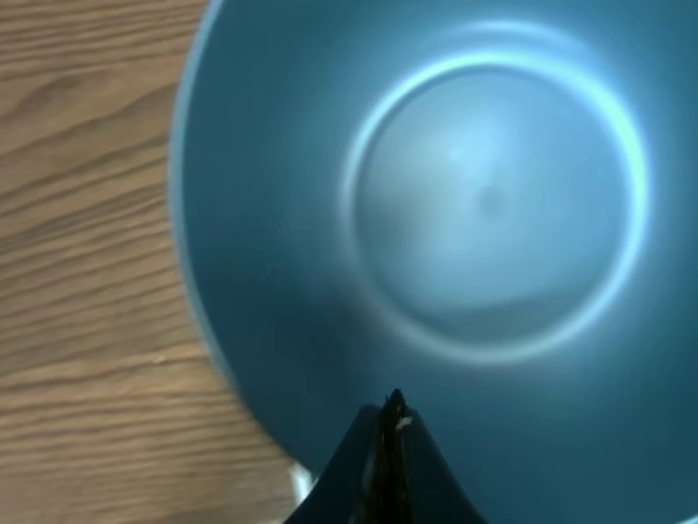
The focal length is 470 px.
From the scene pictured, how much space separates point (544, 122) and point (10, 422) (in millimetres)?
254

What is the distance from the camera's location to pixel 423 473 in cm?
6.5

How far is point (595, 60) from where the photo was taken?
0.545 ft

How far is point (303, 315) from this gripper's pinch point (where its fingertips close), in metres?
0.073

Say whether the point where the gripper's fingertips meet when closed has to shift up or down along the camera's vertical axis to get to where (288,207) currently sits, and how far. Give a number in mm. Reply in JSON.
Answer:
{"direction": "up", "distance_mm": 52}

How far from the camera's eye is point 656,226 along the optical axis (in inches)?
6.51

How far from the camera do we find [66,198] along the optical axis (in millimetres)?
209

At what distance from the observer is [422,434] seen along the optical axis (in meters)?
0.078

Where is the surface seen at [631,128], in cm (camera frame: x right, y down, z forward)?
(10.8, -5.1, 16.9)

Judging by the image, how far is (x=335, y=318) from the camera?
173mm

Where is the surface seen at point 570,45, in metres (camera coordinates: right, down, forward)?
(0.082, -0.080, 0.167)

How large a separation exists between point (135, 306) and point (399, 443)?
0.165 meters

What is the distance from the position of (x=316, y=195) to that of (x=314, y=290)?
0.034 metres

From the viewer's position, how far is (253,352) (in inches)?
5.33

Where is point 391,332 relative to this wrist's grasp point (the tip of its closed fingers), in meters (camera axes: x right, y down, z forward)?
(0.008, -0.007, 0.088)

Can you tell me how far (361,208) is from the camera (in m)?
0.185

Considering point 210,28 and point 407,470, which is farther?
point 210,28

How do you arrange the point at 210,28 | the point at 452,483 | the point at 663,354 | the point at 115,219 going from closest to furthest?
the point at 452,483
the point at 210,28
the point at 663,354
the point at 115,219

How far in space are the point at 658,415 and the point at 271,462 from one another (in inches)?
6.06

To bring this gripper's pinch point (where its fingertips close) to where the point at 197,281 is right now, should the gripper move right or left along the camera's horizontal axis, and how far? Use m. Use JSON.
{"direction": "left", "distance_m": 0.047}

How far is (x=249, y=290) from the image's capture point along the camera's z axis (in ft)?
0.473

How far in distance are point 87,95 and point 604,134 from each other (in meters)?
0.210

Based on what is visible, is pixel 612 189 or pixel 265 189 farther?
pixel 612 189

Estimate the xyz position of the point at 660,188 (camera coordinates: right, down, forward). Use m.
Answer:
(0.116, -0.027, 0.165)

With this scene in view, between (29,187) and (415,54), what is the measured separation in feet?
0.549

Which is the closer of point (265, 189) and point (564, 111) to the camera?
point (265, 189)

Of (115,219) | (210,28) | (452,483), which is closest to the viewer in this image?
(452,483)
